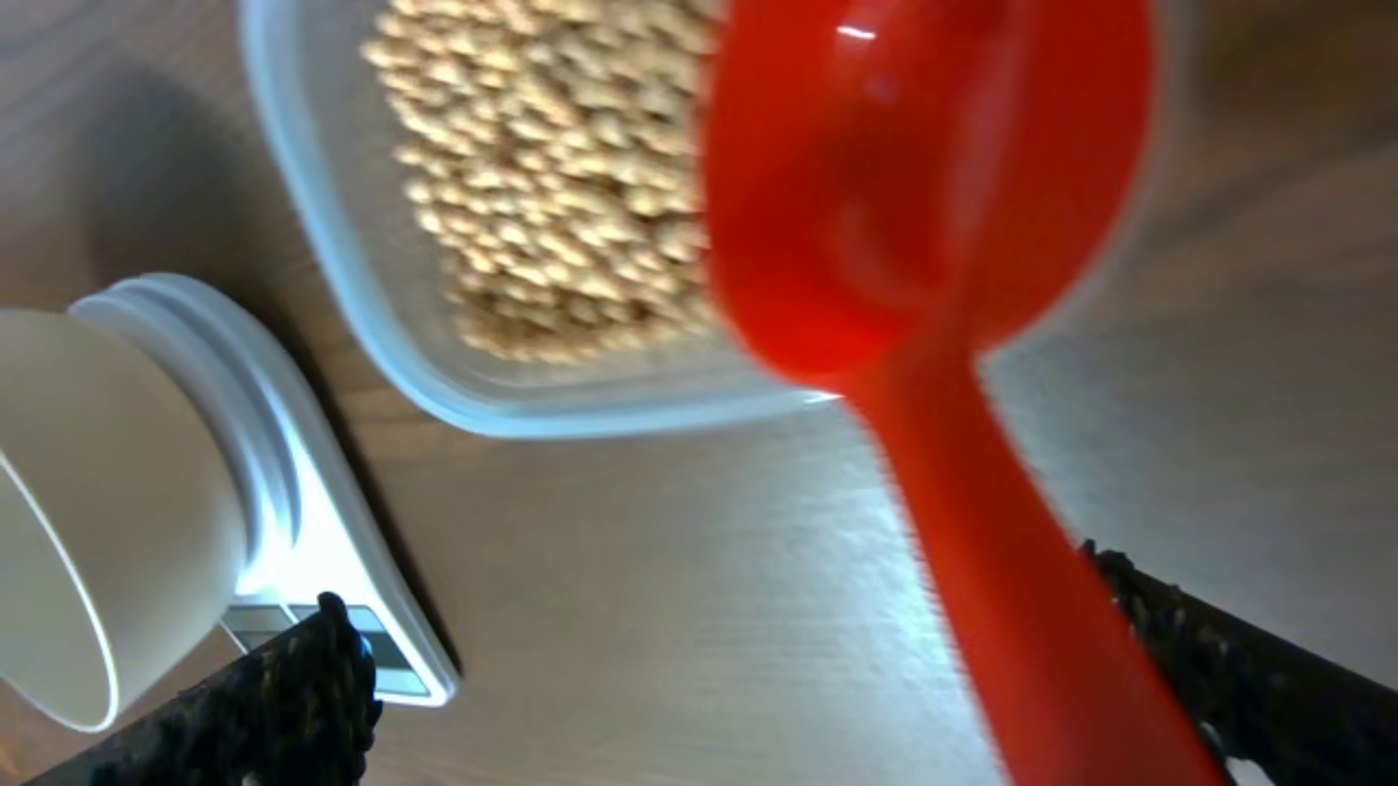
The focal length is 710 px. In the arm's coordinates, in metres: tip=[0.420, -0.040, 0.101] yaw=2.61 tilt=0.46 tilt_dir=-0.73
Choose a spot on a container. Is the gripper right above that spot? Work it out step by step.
Container: pixel (686, 383)
Where the gripper would land: (878, 393)
Offset right in the image: about -0.025 m
Offset up in the image: about 0.019 m
Image right, in the arm's axes = (cos(yaw), sin(yaw)) = (cos(2.61), sin(2.61)) = (-0.862, 0.507)
Image up, in the arm's axes = (-sin(yaw), cos(yaw)) = (-0.507, -0.862)
Move = offset right * image right + offset up * image up = -0.025 * (-0.862, 0.507) + 0.019 * (-0.507, -0.862) = (0.012, -0.029) m
Goal = tip + move = (0.420, -0.040) + (0.012, -0.029) = (0.432, -0.069) m
Distance to move = sqrt(0.012^2 + (-0.029)^2) = 0.031 m
Lined up (within 0.02 m)? 0.031 >= 0.02, so no
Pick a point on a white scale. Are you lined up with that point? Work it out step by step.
White scale: pixel (317, 549)
Where the gripper would land: (878, 393)
Offset right in the image: about -0.226 m
Offset up in the image: about -0.101 m
Image right, in the arm's axes = (cos(yaw), sin(yaw)) = (cos(2.61), sin(2.61)) = (-0.862, 0.507)
Image up, in the arm's axes = (-sin(yaw), cos(yaw)) = (-0.507, -0.862)
Move = offset right * image right + offset up * image up = -0.226 * (-0.862, 0.507) + (-0.101) * (-0.507, -0.862) = (0.246, -0.028) m
Goal = tip + move = (0.420, -0.040) + (0.246, -0.028) = (0.666, -0.068) m
Distance to move = sqrt(0.246^2 + (-0.028)^2) = 0.248 m
Lined up (within 0.02 m)? 0.248 >= 0.02, so no
